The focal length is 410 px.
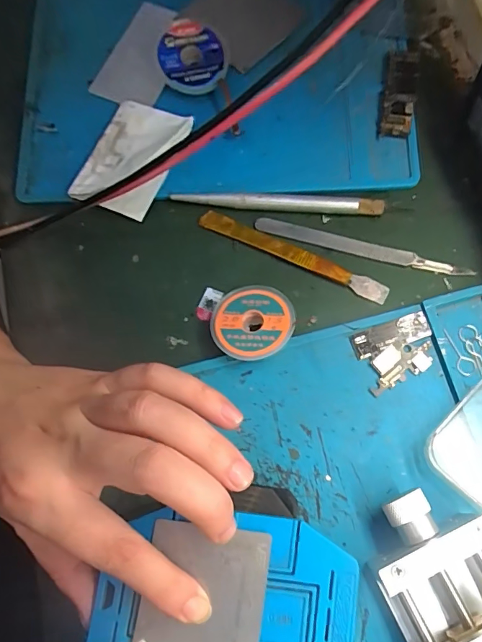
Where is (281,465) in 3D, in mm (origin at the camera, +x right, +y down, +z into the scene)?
(22, 80, 205)

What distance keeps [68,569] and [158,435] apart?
0.283 feet

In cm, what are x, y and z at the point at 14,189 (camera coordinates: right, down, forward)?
(-13.7, -7.0, 30.3)

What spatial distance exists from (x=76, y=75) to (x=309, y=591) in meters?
0.346

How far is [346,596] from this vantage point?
6.09 inches

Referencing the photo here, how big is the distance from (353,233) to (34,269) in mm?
191

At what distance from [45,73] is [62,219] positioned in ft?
0.373

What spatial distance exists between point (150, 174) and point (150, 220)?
0.039 m

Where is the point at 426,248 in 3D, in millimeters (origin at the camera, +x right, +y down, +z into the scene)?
(113, -37, 252)

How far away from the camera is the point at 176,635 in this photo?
6.15 inches

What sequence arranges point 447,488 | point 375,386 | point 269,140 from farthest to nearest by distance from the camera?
point 269,140
point 375,386
point 447,488

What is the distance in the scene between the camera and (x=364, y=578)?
0.571 feet

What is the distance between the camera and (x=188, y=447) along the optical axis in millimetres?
156

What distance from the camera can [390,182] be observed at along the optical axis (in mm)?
269

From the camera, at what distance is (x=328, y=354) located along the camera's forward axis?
0.228m

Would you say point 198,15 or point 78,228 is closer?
point 78,228

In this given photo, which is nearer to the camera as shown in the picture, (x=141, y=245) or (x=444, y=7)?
(x=141, y=245)

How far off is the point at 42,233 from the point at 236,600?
236mm

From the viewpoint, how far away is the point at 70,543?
6.01 inches

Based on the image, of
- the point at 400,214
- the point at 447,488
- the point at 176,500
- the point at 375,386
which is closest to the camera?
the point at 176,500

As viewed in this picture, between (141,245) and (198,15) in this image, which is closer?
(141,245)

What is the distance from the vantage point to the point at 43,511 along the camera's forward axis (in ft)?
0.506

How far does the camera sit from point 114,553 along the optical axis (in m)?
0.152
